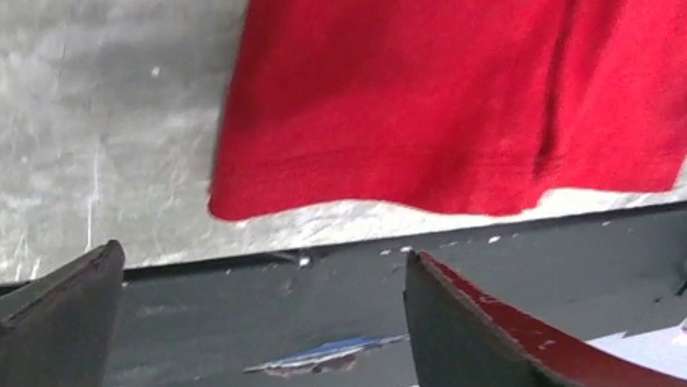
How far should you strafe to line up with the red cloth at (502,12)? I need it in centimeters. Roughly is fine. right: 8 centimeters
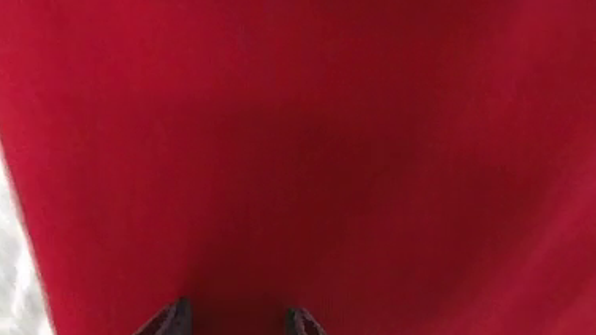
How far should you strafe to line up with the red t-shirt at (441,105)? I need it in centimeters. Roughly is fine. right: 5 centimeters
